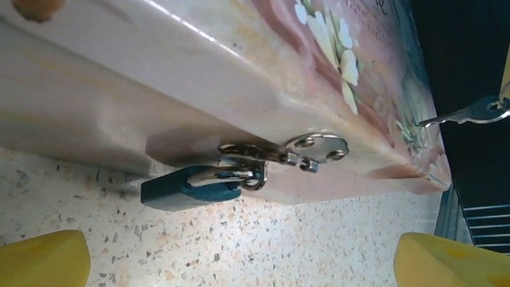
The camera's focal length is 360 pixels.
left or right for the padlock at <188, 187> left
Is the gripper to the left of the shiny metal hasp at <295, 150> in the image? yes
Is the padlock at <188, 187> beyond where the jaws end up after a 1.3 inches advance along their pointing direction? no
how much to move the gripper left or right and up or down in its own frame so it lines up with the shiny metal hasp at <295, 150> 0.5 inches right, 1.1 inches up
